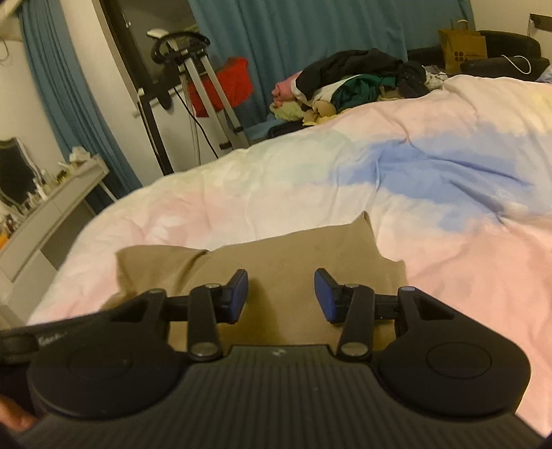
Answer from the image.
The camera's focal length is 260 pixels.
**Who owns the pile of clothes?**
I can't tell from the photo who owns the clothes.

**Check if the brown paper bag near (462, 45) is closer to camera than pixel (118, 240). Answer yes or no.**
no

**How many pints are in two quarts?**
There are four pints in two quarts.

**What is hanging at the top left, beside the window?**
It is a blue curtain.

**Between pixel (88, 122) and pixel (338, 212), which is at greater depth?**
pixel (88, 122)

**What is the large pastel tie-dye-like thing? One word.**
Bedding

